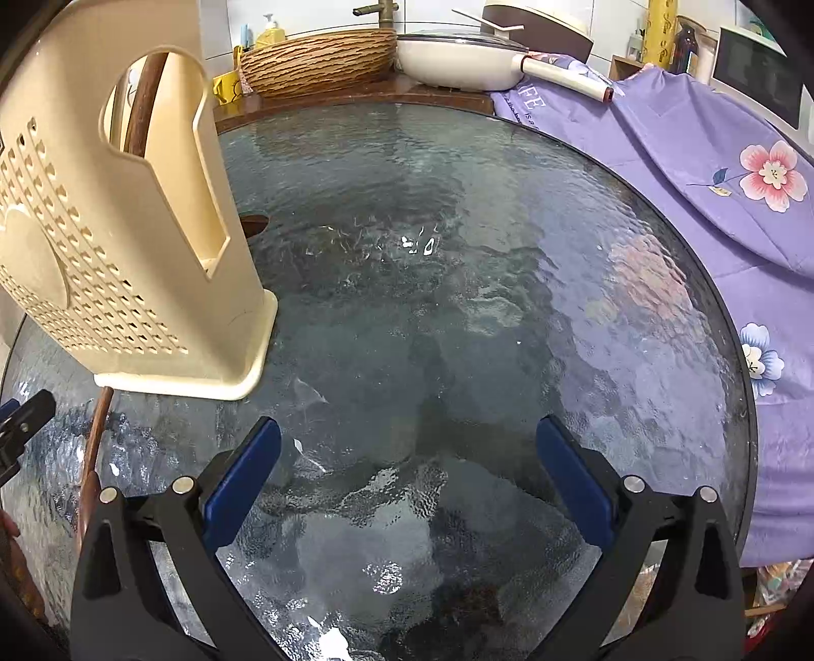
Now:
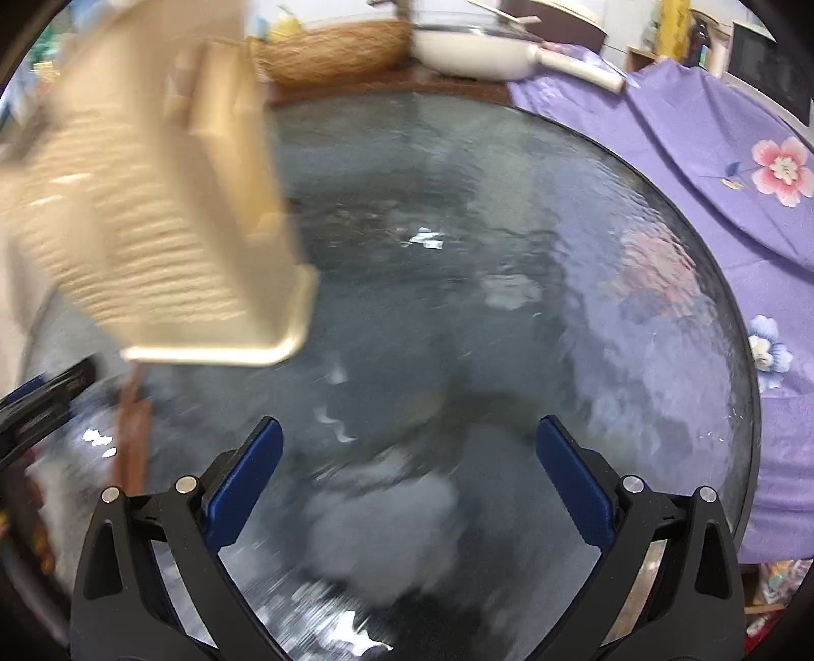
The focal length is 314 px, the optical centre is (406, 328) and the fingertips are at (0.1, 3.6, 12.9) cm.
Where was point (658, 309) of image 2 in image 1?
[649, 329]
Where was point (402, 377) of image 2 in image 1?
[377, 409]
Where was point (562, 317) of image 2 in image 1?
[547, 343]
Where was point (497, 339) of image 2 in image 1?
[477, 370]
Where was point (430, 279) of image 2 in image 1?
[405, 303]
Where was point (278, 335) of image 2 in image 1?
[238, 370]
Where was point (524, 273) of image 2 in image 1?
[505, 295]
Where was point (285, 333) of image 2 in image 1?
[247, 367]
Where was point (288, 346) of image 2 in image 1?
[251, 381]
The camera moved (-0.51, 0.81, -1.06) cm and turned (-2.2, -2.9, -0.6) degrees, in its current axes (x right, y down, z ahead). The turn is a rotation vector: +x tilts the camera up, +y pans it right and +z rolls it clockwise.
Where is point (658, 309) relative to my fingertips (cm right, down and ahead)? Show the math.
Match in image 1: (649, 329)
Lens distortion: too large to triangulate
Depth ≈ 15.1 cm
Right of the camera ≈ 15.9 cm
Down from the camera ≈ -1.2 cm
Offset = (right, down, depth) - fingertips = (15.9, -1.2, 15.1) - (0.1, 3.6, 12.9) = (15.8, -4.8, 2.2) cm
Between the fingers? no
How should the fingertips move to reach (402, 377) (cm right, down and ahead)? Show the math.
Match in image 1: (377, 409)
Lens distortion: too large to triangulate
Depth ≈ 13.7 cm
Right of the camera = (x - centre x) · depth / focal length = (402 - 406) · 13.7 / 314 = -0.2 cm
Down from the camera = (y - centre y) · depth / focal length = (377 - 328) · 13.7 / 314 = 2.1 cm
Offset = (right, down, depth) - fingertips = (-0.2, 2.1, 13.7) - (0.1, 3.6, 12.9) = (-0.3, -1.5, 0.8) cm
Between the fingers? maybe
